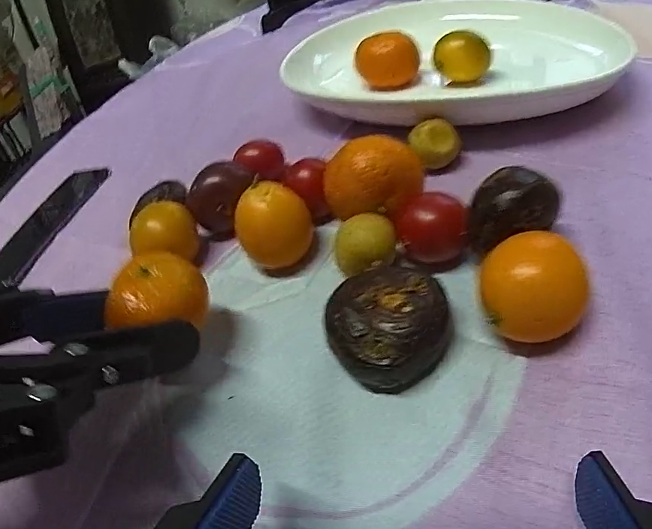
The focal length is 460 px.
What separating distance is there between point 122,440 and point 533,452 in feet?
0.52

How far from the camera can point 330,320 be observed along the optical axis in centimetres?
15.7

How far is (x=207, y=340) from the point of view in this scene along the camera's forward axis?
196 mm

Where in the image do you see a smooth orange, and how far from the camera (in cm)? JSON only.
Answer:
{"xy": [534, 284], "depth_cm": 13.1}

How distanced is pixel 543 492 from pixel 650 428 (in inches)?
1.64

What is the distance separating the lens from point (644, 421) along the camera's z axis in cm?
11.4

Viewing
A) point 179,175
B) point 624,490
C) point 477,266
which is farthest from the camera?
point 179,175

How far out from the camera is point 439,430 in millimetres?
137

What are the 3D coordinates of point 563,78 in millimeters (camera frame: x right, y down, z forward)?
(156, -137, 274)

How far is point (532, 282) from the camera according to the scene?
132 millimetres

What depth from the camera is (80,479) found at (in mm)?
163

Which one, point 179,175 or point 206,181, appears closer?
point 206,181

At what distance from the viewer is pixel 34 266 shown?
0.31 m

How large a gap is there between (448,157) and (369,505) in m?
0.17

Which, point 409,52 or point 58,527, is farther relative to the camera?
point 409,52

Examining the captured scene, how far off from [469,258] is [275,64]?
1.108 feet

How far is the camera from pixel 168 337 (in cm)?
14.9

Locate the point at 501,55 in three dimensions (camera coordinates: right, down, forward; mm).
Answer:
(128, -170, 321)
